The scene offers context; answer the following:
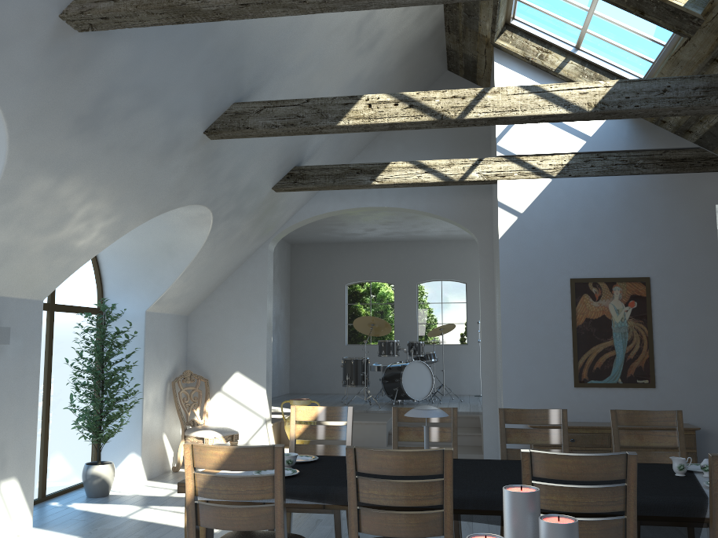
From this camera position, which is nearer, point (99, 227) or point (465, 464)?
point (465, 464)

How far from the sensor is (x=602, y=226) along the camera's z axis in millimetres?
6818

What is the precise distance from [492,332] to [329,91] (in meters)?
3.41

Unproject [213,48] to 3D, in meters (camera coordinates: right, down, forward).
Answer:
(-0.98, -1.48, 4.66)

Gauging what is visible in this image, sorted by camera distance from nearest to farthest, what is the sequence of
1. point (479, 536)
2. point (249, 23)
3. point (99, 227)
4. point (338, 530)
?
point (479, 536) < point (338, 530) < point (249, 23) < point (99, 227)

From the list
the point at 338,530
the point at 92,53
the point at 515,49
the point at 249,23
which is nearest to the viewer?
the point at 92,53

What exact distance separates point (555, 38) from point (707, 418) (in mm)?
3914

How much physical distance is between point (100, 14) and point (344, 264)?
1037 cm

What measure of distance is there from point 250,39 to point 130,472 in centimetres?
480

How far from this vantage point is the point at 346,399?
1108 cm

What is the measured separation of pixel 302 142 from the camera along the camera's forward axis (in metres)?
7.01

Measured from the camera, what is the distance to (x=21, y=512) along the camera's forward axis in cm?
536

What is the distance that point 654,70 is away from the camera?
6365 mm

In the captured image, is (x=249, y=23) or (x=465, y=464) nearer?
(x=465, y=464)

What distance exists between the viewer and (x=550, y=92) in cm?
506

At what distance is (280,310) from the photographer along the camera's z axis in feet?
43.0

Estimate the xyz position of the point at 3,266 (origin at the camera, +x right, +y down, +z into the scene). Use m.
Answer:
(-2.50, -0.02, 4.88)

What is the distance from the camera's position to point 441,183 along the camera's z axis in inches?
282

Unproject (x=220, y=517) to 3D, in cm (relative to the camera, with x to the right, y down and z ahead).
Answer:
(-62, 111, 312)

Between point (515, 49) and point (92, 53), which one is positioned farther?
point (515, 49)

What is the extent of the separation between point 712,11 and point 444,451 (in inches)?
146

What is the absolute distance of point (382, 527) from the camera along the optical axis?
9.89 feet

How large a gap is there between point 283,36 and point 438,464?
11.5ft
